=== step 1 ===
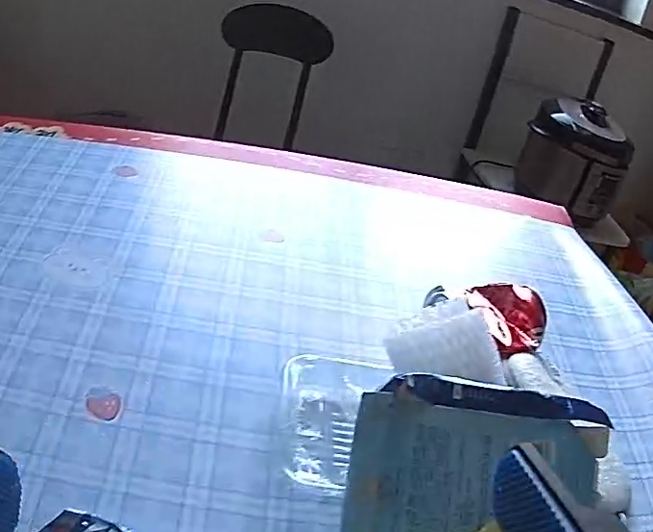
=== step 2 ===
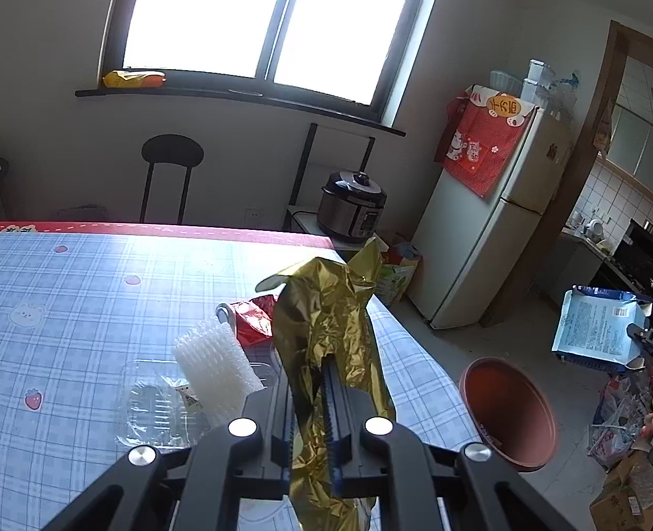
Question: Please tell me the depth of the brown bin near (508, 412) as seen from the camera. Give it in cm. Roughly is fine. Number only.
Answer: 59

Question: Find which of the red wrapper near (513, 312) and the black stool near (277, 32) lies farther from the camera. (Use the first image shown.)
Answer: black stool

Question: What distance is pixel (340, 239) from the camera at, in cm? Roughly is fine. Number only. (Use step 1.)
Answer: 60

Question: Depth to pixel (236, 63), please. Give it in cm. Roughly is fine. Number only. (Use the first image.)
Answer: 125

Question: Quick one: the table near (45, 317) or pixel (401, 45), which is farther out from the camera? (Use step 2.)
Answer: pixel (401, 45)

